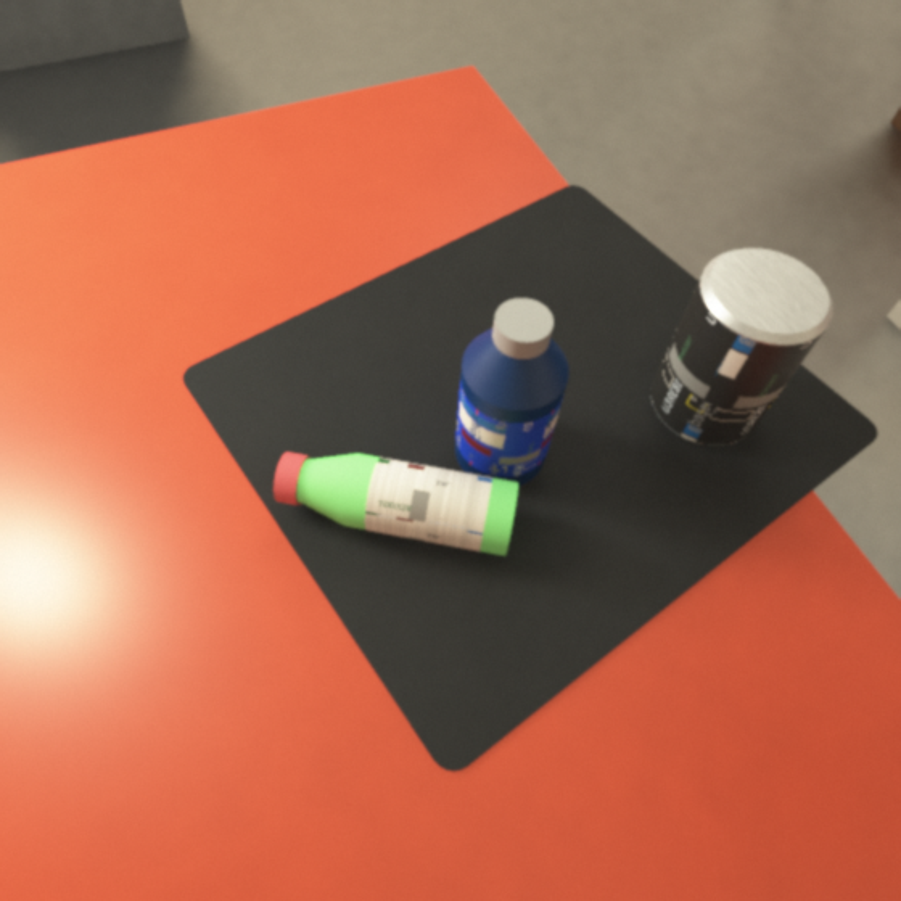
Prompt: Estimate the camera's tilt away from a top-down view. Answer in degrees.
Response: Roughly 32 deg.

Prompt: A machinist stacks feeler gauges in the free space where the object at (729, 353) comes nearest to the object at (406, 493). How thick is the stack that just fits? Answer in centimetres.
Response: Roughly 12.1 centimeters.

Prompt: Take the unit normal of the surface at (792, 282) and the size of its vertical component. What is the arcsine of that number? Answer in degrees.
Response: Roughly 90 deg.

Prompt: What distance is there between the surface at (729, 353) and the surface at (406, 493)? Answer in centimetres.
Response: Roughly 19.8 centimeters.

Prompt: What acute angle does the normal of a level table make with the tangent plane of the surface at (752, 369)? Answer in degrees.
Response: Roughly 0 deg.

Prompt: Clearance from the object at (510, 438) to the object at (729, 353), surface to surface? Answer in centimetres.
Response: Roughly 8.1 centimeters.

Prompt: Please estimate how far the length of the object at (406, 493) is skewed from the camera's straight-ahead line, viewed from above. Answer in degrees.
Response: Roughly 83 deg.

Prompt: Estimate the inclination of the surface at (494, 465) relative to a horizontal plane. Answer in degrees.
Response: Roughly 90 deg.

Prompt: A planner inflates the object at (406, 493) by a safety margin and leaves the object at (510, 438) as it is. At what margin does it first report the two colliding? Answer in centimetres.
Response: Roughly 0.9 centimeters.

